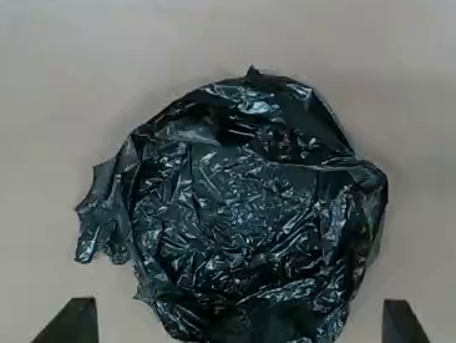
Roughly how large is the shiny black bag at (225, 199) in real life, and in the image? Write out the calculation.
Actual size ≈ 33.7 cm
Opposite edges: (137, 128), (349, 299)
Size in pixels = √((349 - 137)² + (299 - 128)²) = 272 px
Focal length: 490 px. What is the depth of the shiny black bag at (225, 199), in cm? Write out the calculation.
Distance from the camera = focal length · actual size / size in pixels = 490 · 33.7 / 272 = 60.7 cm
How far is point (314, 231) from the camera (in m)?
0.634
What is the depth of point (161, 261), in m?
0.634
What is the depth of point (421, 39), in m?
0.586
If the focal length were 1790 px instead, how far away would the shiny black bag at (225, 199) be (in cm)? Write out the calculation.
Distance from the camera = focal length · actual size / size in pixels = 1790 · 33.7 / 272 = 221.8 cm
